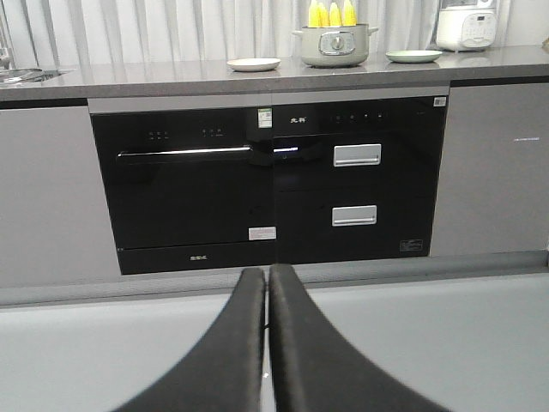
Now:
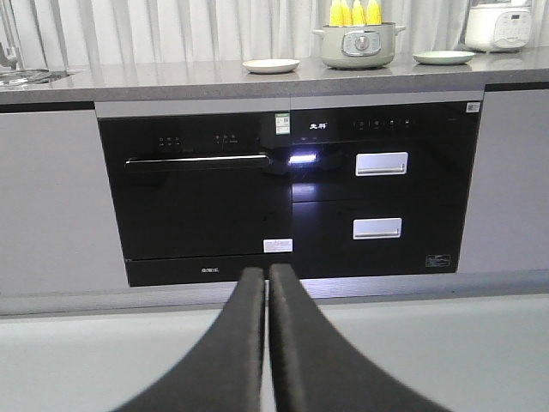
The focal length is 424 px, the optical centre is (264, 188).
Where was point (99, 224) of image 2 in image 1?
[93, 215]
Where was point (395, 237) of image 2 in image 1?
[371, 223]
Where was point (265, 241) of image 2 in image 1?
[250, 229]
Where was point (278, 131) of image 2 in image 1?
[261, 125]
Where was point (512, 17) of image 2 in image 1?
[478, 18]
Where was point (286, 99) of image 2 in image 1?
[268, 95]
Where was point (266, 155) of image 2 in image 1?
[250, 148]
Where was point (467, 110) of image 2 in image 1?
[435, 104]
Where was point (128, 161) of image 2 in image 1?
[119, 154]
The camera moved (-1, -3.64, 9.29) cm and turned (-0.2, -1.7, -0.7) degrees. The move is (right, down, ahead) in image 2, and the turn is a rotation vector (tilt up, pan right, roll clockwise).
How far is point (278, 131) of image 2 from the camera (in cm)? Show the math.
In image 1: (261, 125)
Lens distortion: small
With the camera's turn undone = (261, 125) rotated by (0.2, 1.7, 0.7) degrees = (274, 124)
Disparity in y = 124 - 131 = -7 px, too small to triangulate
Depth ≈ 131.1 cm
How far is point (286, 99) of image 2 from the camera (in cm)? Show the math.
In image 1: (268, 95)
Lens distortion: small
With the camera's turn undone = (268, 95) rotated by (0.2, 1.7, 0.7) degrees = (282, 94)
Disparity in y = 94 - 99 = -5 px, too small to triangulate
Depth ≈ 127.0 cm
